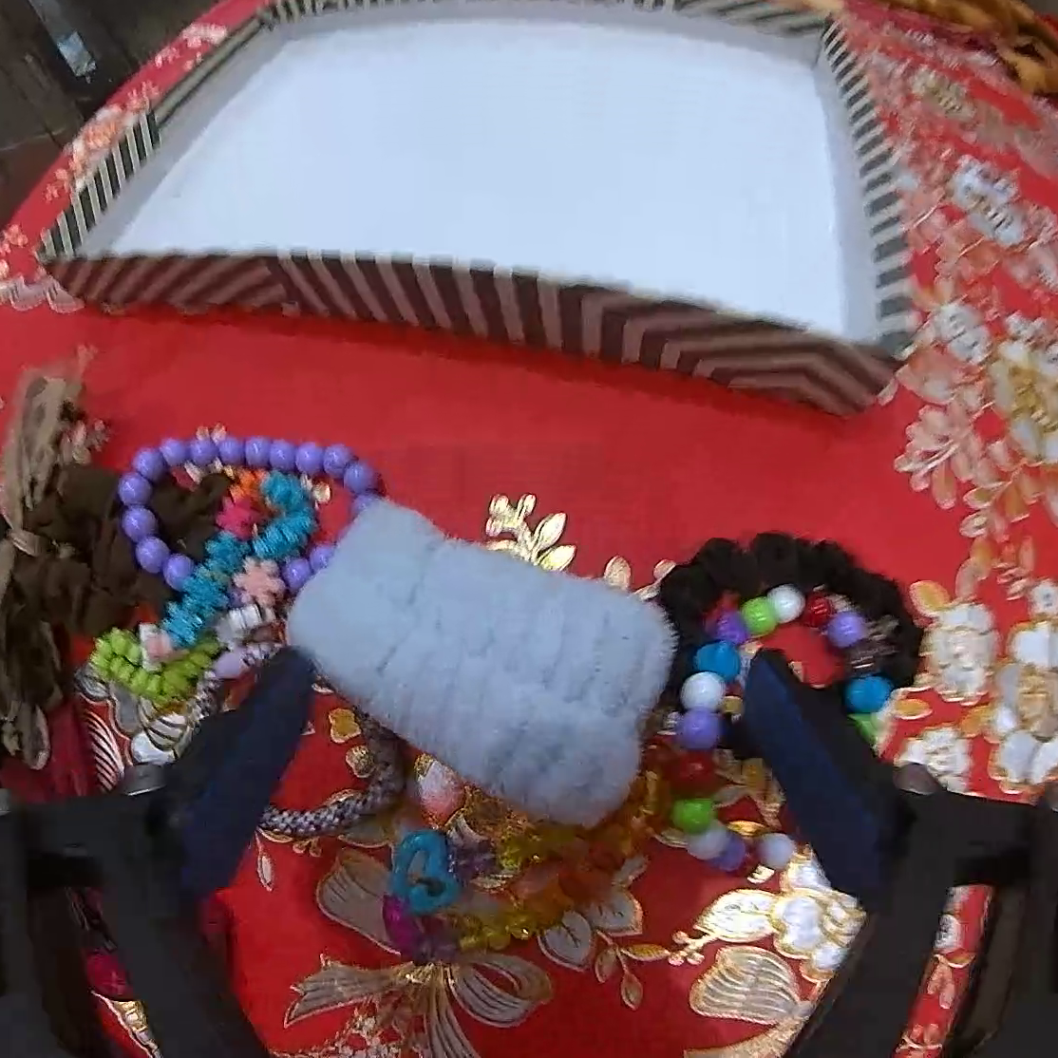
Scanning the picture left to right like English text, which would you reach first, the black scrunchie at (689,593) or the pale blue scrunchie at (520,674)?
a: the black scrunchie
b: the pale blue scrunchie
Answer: b
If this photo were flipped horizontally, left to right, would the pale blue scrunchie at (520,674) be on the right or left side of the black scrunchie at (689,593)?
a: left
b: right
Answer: b
